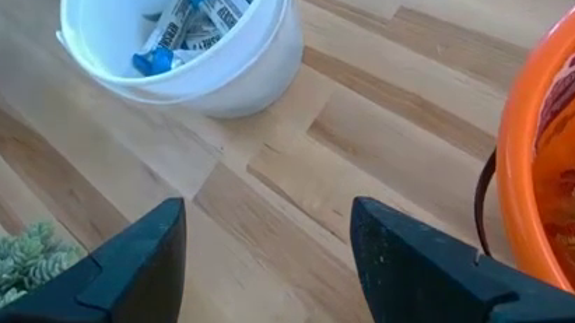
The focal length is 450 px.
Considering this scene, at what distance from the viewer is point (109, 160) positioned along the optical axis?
0.374 m

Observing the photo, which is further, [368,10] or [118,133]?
[118,133]

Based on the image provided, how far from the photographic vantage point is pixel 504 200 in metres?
0.162

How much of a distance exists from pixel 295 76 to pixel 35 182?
0.841 ft

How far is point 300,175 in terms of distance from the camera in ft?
1.061

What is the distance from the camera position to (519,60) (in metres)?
0.299

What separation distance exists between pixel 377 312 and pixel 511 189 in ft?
0.286

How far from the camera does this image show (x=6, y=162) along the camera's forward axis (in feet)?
1.342

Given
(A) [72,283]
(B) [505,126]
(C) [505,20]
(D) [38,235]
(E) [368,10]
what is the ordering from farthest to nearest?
(E) [368,10] > (C) [505,20] > (D) [38,235] > (B) [505,126] > (A) [72,283]

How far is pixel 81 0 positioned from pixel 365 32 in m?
0.200

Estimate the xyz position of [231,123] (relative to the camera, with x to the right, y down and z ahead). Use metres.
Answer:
(-0.044, -0.029, 0.348)

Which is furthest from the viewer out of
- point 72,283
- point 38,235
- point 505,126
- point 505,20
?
point 505,20

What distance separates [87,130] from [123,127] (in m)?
0.040

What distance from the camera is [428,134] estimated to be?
30.5 cm

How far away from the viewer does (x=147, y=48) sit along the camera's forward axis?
324mm

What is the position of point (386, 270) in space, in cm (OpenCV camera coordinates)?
(1.9, 2.1, 9.1)

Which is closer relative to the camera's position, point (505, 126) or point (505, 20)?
point (505, 126)

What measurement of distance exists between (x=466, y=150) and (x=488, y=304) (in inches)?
9.77

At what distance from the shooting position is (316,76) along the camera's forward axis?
33.6 cm

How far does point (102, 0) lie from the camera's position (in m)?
0.299

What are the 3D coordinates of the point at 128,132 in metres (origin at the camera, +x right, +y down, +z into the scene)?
(-0.137, -0.025, 0.375)

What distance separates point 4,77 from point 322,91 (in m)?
0.339

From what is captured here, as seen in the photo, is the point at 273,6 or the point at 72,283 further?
the point at 273,6
